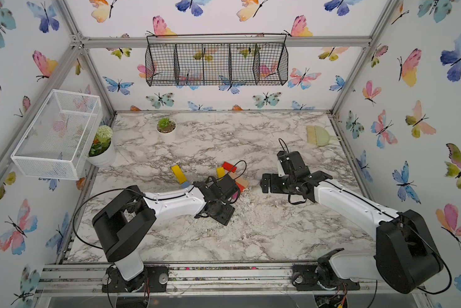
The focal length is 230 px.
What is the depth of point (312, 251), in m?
0.81
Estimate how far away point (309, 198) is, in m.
0.64
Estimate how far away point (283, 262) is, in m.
0.81
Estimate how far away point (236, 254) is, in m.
0.81
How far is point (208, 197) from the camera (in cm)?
63.7
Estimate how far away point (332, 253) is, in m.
0.67
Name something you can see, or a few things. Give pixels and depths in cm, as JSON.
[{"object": "yellow block long", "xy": [182, 179], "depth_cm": 98.3}, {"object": "small potted succulent", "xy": [166, 127], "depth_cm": 105.8}, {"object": "aluminium front rail", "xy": [273, 276], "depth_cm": 76.3}]
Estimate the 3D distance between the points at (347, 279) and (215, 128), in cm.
77.1
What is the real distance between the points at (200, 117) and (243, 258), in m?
0.69
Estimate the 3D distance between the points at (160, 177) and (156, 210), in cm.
51.5
